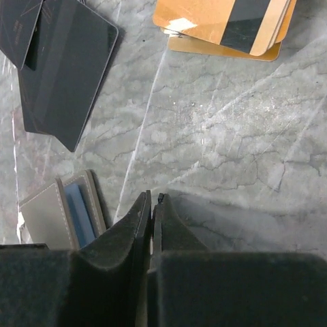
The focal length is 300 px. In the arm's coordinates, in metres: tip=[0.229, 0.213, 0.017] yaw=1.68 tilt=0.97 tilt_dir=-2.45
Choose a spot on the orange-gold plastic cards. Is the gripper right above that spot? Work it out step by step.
Orange-gold plastic cards: pixel (214, 23)
Going straight down, the gripper lands at: (164, 196)
Error right in the picture ≈ 0.038 m
Error up in the picture ≈ 0.074 m
Picture right, in the arm's axes = (cos(yaw), sin(yaw)) = (cos(1.68), sin(1.68)) = (-0.109, 0.994)
Picture up, in the arm's axes = (-sin(yaw), cos(yaw)) = (-0.994, -0.109)
Move = error right * picture right + error up * picture up = 0.038 * (-0.109, 0.994) + 0.074 * (-0.994, -0.109) = (-0.078, 0.030) m
New position = tip + move = (0.229, 0.213) + (-0.078, 0.030) = (0.151, 0.243) m
Distance to move = sqrt((-0.078)^2 + 0.030^2) = 0.084 m
Lined up (within 0.02 m)? 0.084 >= 0.02, so no
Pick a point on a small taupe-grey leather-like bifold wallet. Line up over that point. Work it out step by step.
Small taupe-grey leather-like bifold wallet: pixel (46, 217)
Going straight down, the gripper lands at: (164, 196)
Error right in the picture ≈ -0.082 m
Error up in the picture ≈ -0.021 m
Picture right, in the arm's axes = (cos(yaw), sin(yaw)) = (cos(1.68), sin(1.68)) = (-0.109, 0.994)
Picture up, in the arm's axes = (-sin(yaw), cos(yaw)) = (-0.994, -0.109)
Move = error right * picture right + error up * picture up = -0.082 * (-0.109, 0.994) + (-0.021) * (-0.994, -0.109) = (0.030, -0.079) m
New position = tip + move = (0.229, 0.213) + (0.030, -0.079) = (0.259, 0.134) m
Distance to move = sqrt(0.030^2 + (-0.079)^2) = 0.085 m
Lined up to begin with (within 0.02 m)? 0.085 >= 0.02, so no
